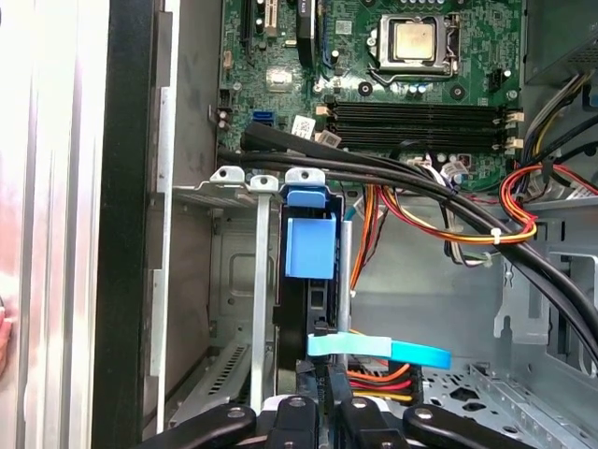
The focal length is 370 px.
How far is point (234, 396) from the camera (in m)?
0.204
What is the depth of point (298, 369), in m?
0.161
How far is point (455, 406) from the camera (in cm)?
24.6
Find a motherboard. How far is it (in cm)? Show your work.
Position in the image: (375, 77)
Edge pixels: (220, 95), (519, 95)
Size in the image = 519 − 220 = 299 px
Real size ≈ 24.2 cm
Distance from the camera = focal length × real size ÷ size in the image = 370 × 24.2 ÷ 299 = 29.9 cm
